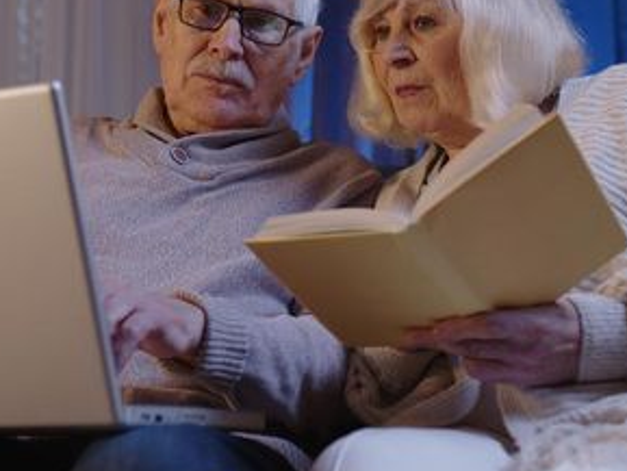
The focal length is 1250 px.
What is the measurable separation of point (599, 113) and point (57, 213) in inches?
25.1

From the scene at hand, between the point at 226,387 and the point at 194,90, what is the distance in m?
0.53

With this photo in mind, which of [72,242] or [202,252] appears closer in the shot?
[72,242]

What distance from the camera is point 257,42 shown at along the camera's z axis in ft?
5.23

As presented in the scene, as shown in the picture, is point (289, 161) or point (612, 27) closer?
point (289, 161)

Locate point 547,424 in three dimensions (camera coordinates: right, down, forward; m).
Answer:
(0.20, 0.16, 1.10)

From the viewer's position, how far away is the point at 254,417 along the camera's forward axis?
120cm

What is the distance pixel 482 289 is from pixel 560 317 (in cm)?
9

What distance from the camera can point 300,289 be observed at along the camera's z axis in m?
1.10

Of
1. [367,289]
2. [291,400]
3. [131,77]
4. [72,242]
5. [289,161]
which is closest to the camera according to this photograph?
[72,242]

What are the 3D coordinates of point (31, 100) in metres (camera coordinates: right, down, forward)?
(-0.19, -0.09, 0.84)

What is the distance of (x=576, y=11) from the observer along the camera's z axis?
8.31ft

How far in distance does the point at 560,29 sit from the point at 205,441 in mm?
685

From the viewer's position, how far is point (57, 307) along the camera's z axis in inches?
34.3

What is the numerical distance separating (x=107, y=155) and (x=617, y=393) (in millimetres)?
748

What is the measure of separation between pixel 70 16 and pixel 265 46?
0.93 m

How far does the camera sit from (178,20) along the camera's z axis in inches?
64.1

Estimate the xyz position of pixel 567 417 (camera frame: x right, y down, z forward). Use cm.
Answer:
(22, 15, 108)

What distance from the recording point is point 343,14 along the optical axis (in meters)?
2.55

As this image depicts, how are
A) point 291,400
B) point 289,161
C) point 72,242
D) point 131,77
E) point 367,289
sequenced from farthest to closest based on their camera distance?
point 131,77
point 289,161
point 291,400
point 367,289
point 72,242

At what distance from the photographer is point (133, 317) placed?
3.53ft

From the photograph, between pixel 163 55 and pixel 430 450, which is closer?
pixel 430 450

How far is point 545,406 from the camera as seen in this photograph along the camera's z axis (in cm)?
111
